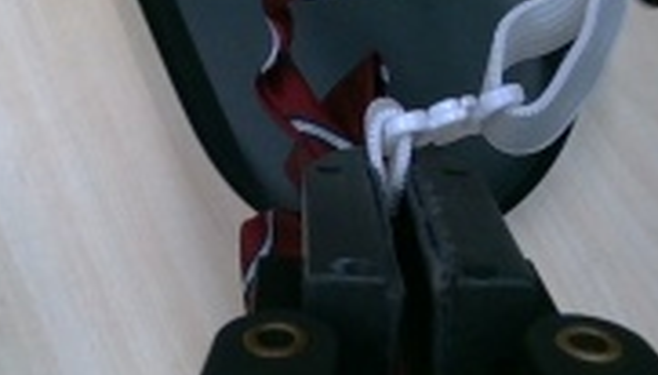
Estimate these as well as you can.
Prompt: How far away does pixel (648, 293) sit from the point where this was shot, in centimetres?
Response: It's 32.5 centimetres away.

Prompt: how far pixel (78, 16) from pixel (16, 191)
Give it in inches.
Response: Roughly 3.0 inches.

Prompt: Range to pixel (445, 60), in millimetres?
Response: Estimated at 325 millimetres.

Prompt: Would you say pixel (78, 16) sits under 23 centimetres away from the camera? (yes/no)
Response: No

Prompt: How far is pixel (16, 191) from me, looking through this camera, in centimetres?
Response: It's 31.9 centimetres away.

